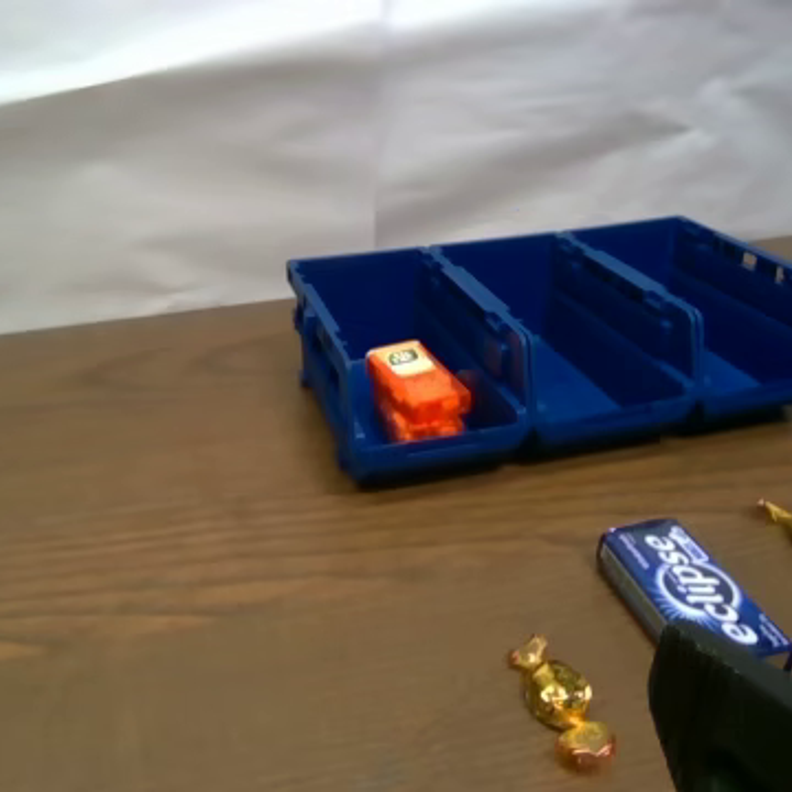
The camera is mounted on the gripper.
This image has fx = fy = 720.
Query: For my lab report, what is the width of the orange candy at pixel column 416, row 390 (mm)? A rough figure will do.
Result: Something like 48mm.
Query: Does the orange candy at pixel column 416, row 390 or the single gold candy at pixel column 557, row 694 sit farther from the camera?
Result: The orange candy.
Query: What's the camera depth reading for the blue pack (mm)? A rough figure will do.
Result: I'd say 292mm.
